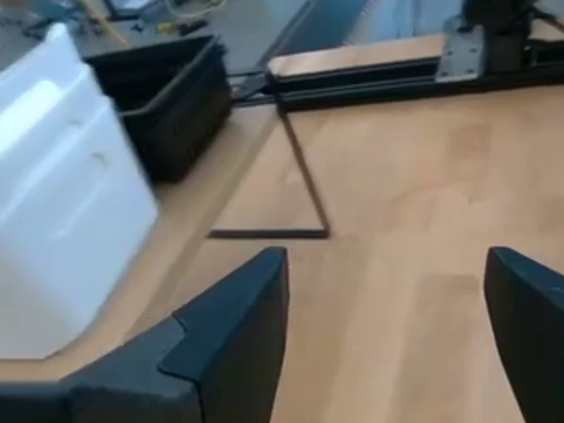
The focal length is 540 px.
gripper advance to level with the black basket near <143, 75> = 33.5 cm
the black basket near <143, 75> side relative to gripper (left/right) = left
